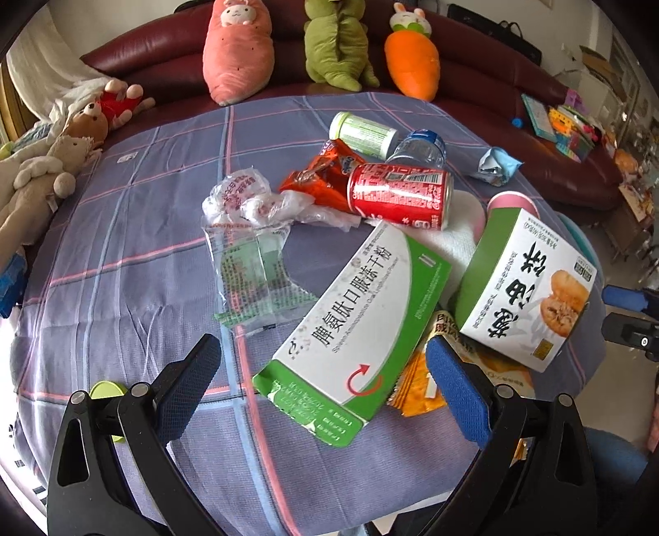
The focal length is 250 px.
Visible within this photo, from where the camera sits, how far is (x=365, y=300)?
17.1 cm

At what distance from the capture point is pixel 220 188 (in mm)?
222

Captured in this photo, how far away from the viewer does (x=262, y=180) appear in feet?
0.790

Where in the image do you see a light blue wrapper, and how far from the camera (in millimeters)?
[498, 165], 314 millimeters

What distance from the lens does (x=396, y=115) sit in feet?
1.517

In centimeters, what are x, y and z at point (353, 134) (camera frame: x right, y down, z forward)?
(4.4, -18.4, 31.3)

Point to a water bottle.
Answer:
[420, 148]

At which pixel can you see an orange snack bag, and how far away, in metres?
(416, 388), 0.130 metres

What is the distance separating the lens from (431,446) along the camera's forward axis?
0.139 m

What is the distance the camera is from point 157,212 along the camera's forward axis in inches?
10.47

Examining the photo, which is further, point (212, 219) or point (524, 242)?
point (212, 219)

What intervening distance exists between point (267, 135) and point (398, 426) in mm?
426

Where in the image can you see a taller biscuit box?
[531, 288]

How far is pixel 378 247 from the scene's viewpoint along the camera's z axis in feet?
0.639

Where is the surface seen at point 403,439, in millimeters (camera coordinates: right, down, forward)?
(58, 122, 144)

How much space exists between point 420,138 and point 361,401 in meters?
0.295

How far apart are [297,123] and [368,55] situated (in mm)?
690

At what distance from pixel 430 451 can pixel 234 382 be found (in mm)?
155

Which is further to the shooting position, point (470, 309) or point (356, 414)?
point (470, 309)

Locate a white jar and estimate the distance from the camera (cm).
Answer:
(363,132), 30.7 cm

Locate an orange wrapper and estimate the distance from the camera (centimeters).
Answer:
[321, 181], 24.7 centimeters

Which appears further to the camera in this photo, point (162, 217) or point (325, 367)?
point (162, 217)

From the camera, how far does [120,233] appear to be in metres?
0.245
